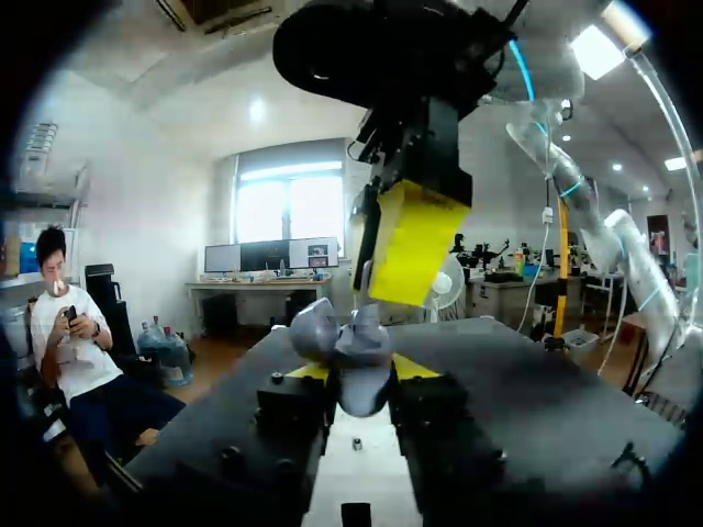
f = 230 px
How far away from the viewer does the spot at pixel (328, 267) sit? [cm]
256.5 centimetres
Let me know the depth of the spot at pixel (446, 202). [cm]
6.5 centimetres
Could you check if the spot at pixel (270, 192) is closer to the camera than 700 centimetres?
Yes
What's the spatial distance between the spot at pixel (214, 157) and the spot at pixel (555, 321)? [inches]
171.2 inches
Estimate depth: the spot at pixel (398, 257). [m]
0.071 metres
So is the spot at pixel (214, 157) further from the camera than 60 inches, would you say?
Yes
